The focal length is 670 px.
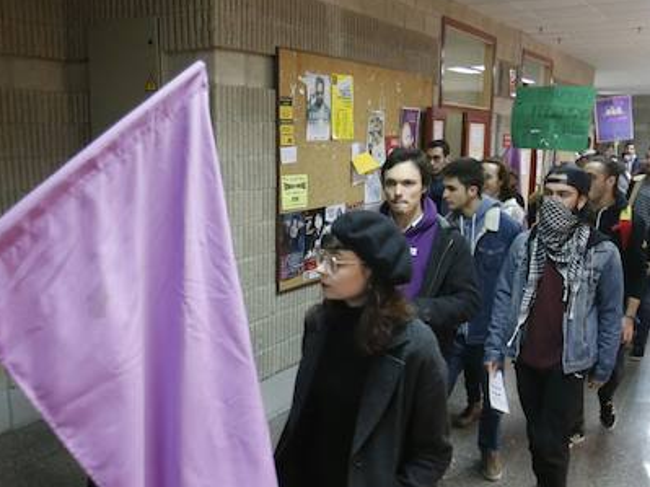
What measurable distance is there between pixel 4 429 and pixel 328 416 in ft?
10.1

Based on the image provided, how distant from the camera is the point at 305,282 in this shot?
4.73 m

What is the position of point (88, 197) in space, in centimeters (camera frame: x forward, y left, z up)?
(122, 45, 8)

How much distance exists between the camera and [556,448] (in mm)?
2959

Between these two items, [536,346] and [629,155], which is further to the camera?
[629,155]

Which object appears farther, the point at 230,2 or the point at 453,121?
the point at 453,121

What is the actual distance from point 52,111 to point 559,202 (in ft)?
9.91

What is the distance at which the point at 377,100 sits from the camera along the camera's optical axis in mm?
5363

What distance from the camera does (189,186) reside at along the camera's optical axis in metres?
1.36

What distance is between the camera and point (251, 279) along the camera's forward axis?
13.7 ft

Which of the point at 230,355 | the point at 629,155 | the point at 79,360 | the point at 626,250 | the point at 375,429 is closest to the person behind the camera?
the point at 79,360

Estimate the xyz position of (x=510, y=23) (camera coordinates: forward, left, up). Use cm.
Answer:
(820, -208, 249)

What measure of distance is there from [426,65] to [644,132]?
1825 centimetres

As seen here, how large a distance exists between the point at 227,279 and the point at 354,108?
3815 mm

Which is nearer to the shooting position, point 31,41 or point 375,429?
point 375,429

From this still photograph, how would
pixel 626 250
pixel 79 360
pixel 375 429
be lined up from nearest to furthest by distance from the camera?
pixel 79 360 → pixel 375 429 → pixel 626 250

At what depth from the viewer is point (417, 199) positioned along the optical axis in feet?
10.4

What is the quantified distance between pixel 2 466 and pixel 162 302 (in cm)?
292

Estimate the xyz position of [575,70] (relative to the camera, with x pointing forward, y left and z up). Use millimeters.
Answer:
(11412, -3920, 2698)

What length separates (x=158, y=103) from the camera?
4.40 ft

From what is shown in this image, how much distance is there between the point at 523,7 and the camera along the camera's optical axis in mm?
7206

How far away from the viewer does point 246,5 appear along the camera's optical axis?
3.95 m

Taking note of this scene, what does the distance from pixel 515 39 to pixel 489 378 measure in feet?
20.8
